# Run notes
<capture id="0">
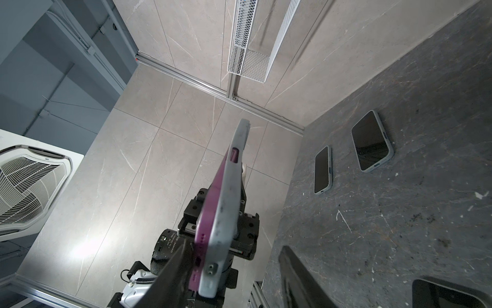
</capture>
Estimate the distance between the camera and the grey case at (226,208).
3.2 inches
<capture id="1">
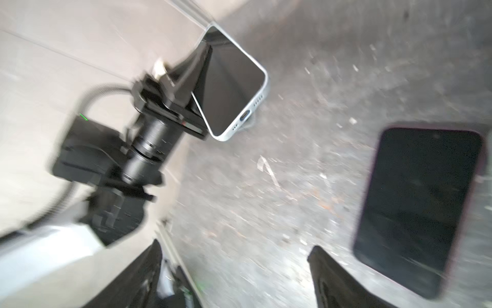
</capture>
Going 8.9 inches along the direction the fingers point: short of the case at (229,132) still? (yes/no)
no
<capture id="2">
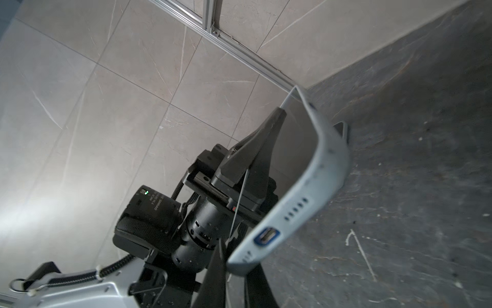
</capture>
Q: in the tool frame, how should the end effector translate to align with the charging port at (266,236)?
right 0.5 inches, up 1.3 inches
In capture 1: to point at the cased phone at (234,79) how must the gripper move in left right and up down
right 0.0 inches, up 2.8 inches
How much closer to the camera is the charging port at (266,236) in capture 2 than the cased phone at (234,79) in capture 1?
4.4 inches
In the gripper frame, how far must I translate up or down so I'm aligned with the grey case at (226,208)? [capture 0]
up 1.2 inches
